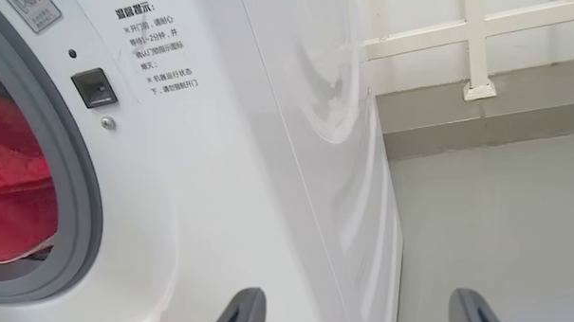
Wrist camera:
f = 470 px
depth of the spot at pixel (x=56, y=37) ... 311 mm.
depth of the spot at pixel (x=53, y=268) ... 414 mm.
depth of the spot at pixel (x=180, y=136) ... 298 mm.
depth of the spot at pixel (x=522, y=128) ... 1035 mm.
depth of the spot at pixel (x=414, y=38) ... 1161 mm.
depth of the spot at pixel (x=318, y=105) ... 427 mm.
